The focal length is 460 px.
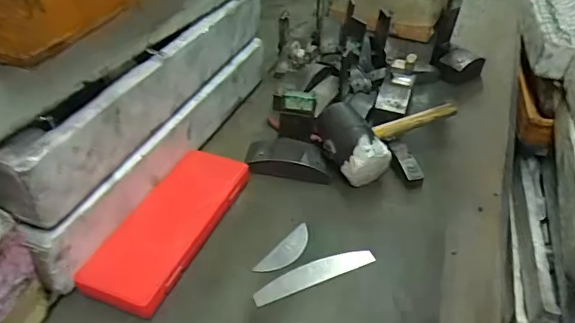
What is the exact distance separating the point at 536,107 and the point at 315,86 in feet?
2.35

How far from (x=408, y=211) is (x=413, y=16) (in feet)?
1.96

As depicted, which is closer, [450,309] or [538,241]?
[450,309]

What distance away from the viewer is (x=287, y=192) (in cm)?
67.1

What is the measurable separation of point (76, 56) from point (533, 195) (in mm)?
1182

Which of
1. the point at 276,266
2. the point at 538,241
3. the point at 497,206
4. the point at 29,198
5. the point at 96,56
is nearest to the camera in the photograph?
the point at 29,198

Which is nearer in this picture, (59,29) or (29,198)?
(59,29)

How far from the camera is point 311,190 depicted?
0.68 m

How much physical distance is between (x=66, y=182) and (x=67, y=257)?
3.72 inches

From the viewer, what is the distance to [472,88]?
924mm

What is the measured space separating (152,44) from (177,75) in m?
0.05

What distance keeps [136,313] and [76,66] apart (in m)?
0.27

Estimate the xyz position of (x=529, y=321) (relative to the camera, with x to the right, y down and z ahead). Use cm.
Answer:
(52.8, 35.0, 101.0)

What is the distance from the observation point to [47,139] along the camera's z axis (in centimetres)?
44.6

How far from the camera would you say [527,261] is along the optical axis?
111.8 cm

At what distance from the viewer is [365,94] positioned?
873 mm

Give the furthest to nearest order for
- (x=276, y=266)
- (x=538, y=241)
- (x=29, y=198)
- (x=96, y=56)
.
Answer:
(x=538, y=241) → (x=276, y=266) → (x=96, y=56) → (x=29, y=198)

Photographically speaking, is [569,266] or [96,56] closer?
[96,56]

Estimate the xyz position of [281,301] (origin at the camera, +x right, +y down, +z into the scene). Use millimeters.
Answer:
(-7, 161, 533)

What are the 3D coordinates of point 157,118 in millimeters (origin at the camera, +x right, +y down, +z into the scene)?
(-167, -55, 594)

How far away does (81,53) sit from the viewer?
1.621 ft

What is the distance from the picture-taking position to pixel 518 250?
1.16 meters

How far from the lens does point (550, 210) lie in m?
1.18
